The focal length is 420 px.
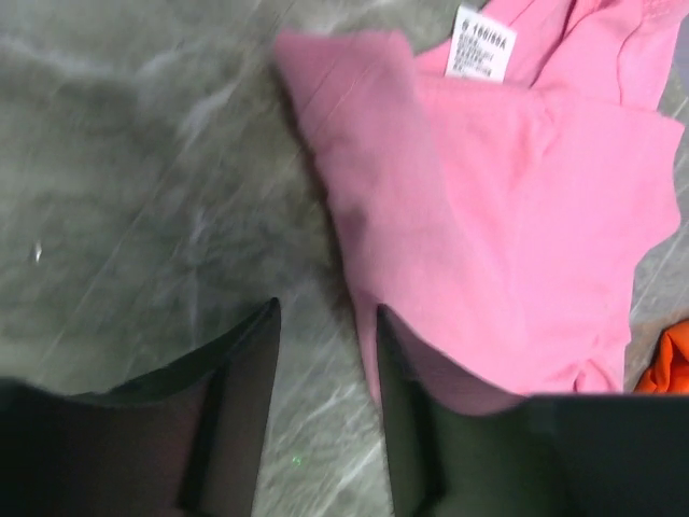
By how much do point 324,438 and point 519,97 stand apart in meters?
0.17

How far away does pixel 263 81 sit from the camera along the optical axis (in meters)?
0.12

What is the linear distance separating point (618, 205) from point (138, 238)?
24.7cm

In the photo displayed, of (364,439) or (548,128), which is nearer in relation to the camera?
(548,128)

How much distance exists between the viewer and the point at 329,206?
14.8cm

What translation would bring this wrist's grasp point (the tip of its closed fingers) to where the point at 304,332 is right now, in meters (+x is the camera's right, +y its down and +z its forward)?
(-0.009, 0.010, 0.015)

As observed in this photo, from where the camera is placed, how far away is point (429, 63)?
154 millimetres

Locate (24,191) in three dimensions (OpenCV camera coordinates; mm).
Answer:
(-76, -17, 100)

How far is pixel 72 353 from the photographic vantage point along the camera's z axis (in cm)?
11.8

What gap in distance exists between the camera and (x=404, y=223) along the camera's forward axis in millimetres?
143

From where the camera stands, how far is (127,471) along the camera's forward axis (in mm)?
52

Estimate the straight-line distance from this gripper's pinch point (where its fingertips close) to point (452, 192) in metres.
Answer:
0.07

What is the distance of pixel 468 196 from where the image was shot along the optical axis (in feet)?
0.55

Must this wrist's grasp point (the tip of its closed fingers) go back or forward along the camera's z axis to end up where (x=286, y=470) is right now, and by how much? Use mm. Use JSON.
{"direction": "forward", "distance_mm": 37}

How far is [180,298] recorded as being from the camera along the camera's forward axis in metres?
0.13

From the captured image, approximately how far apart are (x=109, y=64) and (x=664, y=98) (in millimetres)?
322

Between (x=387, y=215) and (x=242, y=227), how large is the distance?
1.85 inches

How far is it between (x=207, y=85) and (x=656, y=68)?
0.23m

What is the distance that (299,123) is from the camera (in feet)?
0.43

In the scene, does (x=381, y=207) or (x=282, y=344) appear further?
(x=282, y=344)

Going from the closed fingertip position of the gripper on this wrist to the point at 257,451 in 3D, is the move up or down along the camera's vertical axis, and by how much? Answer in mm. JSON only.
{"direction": "down", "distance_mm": 34}

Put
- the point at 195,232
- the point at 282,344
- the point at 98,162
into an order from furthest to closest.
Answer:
the point at 282,344 → the point at 195,232 → the point at 98,162

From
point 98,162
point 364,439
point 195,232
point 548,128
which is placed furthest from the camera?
point 364,439

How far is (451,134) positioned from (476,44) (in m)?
0.04

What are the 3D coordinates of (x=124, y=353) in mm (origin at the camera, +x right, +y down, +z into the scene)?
(-66, 28, 127)

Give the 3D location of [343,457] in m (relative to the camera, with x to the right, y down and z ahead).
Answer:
(0.000, 0.097, 0.207)
